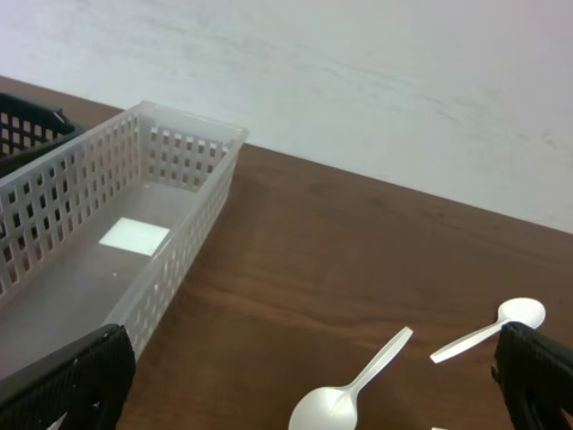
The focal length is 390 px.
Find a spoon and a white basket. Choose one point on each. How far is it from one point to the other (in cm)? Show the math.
Spoon: pixel (325, 410), depth ~ 26.5 cm
White basket: pixel (19, 258), depth ~ 28.2 cm
Difference in the image plane ~ 24.6 cm
Depth difference = 28.2 - 26.5 = 1.7 cm
Straight-line distance = sqrt(difference in the image plane**2 + depth difference**2) = sqrt(24.6**2 + 1.7**2) = 24.7 cm
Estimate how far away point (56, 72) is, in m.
0.583
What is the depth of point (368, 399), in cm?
28.5
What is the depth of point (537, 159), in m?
0.584
